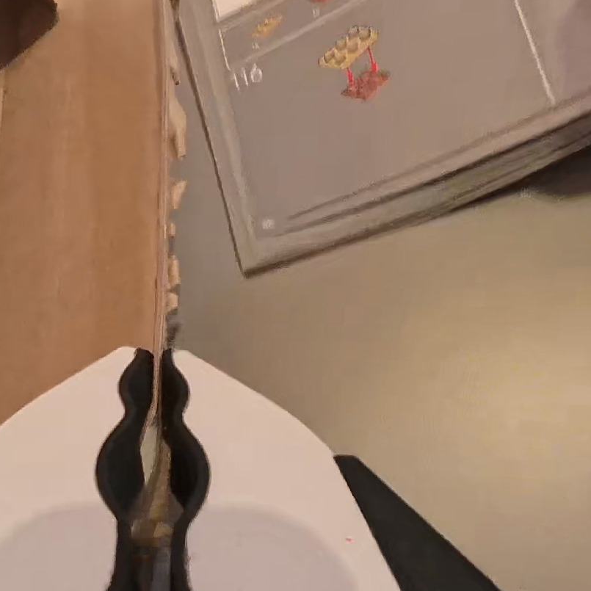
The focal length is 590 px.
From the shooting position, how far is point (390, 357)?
0.206 meters

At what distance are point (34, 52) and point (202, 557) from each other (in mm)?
185

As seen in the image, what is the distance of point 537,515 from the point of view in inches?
7.35

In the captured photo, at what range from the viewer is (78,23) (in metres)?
0.194

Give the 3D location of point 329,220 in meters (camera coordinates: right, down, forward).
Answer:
(0.008, -0.023, 0.219)

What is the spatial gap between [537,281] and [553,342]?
0.020 meters

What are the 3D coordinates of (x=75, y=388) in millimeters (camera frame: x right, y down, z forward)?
(-41, 17, 103)

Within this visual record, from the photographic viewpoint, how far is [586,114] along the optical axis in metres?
0.202

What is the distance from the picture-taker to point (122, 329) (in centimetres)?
14.7

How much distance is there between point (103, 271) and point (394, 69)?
0.128 meters

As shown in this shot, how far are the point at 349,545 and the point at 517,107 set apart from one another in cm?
16.8

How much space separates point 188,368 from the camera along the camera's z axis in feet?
0.376

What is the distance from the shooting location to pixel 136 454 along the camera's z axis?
0.098m

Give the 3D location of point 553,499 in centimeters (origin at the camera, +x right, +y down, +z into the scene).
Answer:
(7.3, 6.2, 18.8)

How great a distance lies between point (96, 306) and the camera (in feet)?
0.505

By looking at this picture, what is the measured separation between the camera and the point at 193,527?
0.075 meters
